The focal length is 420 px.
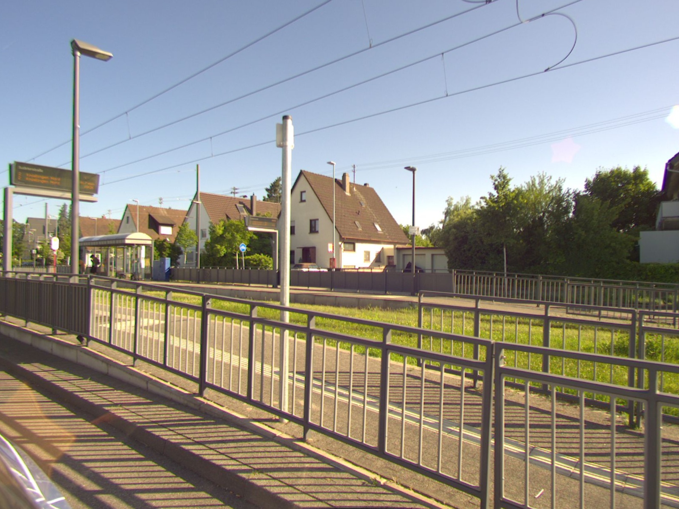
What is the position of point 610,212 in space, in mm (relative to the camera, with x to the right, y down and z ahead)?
(12994, -1955, 19722)

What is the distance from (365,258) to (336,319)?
29724 millimetres

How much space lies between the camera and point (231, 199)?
182 ft

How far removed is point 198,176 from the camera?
42.3 m

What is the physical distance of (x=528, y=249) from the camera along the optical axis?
23214 millimetres

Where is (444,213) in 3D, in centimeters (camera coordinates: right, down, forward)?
(1765, -673, 7053)

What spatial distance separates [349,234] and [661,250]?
75.8 ft

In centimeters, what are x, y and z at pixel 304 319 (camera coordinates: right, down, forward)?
(-86, 157, 1062)

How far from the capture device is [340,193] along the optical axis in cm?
4300

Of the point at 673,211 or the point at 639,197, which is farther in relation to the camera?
the point at 639,197

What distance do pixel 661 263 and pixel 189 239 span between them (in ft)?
113

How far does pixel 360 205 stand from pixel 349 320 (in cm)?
3438

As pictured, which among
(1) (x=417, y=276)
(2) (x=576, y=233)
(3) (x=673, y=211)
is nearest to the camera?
(1) (x=417, y=276)

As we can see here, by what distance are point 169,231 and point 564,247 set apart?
2273 inches

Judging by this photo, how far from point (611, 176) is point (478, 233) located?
2133 centimetres

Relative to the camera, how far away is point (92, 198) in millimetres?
10471

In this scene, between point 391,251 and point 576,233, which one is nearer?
point 576,233

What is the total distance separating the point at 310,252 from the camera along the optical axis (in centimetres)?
3855

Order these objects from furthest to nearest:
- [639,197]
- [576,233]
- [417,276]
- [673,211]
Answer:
[639,197], [673,211], [576,233], [417,276]

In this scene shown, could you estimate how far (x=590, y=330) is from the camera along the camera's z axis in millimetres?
8738

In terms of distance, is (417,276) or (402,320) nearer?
(402,320)

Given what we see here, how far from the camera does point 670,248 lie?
22.0m

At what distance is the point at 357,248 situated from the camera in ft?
129
